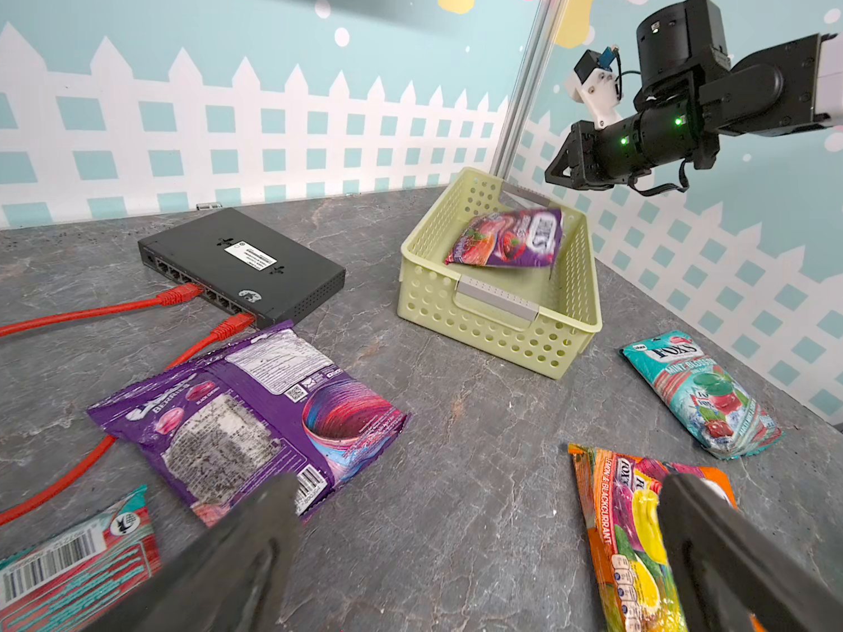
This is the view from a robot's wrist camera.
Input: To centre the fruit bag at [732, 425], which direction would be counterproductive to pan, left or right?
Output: Left.
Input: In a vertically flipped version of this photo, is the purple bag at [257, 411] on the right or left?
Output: Left.
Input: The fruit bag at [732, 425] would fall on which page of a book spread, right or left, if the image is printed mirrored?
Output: Left.
